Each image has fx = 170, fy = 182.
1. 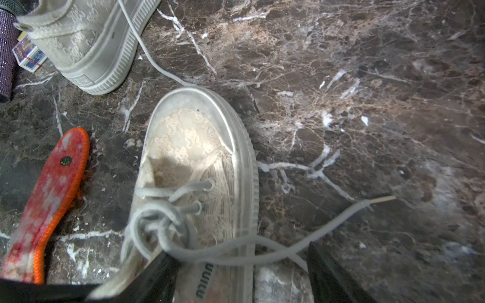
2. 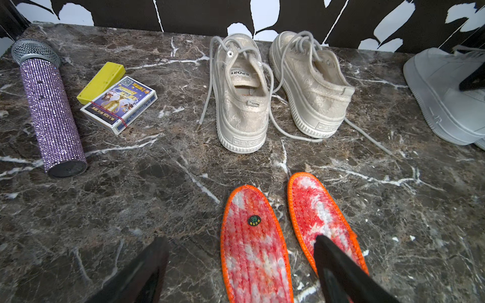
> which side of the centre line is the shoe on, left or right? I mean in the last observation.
right
